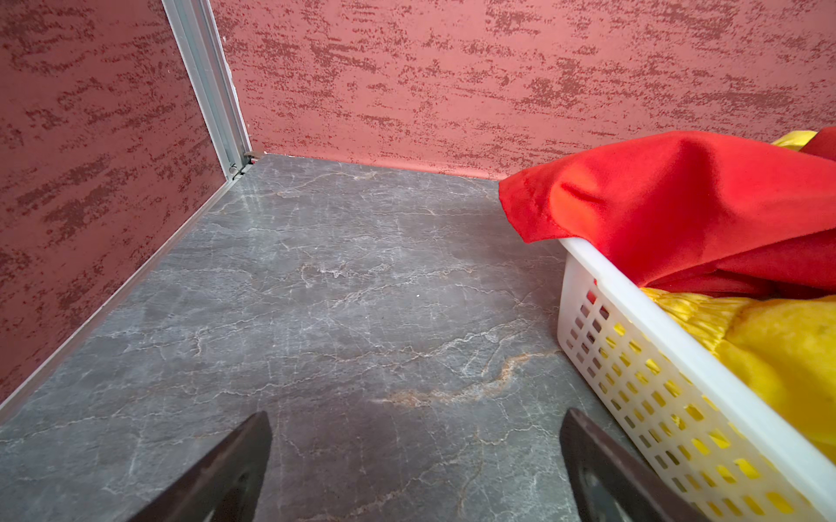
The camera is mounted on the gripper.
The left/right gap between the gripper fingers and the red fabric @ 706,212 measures 0.133 m to the right.
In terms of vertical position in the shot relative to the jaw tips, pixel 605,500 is further down.
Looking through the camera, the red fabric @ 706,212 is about 0.132 m away.
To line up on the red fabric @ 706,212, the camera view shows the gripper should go up.
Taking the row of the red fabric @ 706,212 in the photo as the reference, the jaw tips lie below it.
